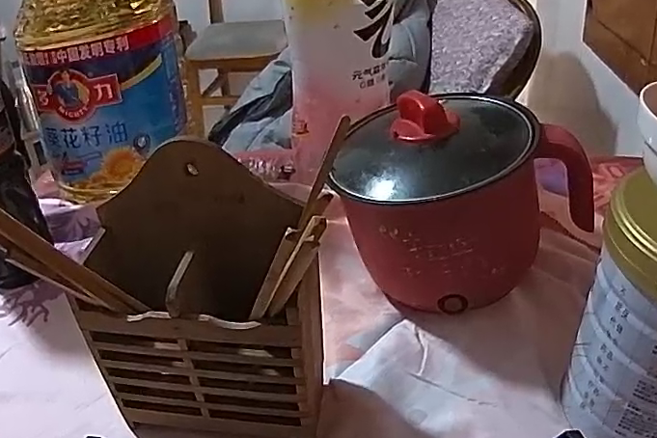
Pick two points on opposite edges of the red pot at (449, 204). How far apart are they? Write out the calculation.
Physical span ≈ 17.2 cm
Edge pixels: (406, 95), (517, 284)
Apparent span = √((517 − 406)² + (284 − 95)²) = 219 px
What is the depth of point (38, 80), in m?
0.500
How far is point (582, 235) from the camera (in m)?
0.519
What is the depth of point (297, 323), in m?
0.321
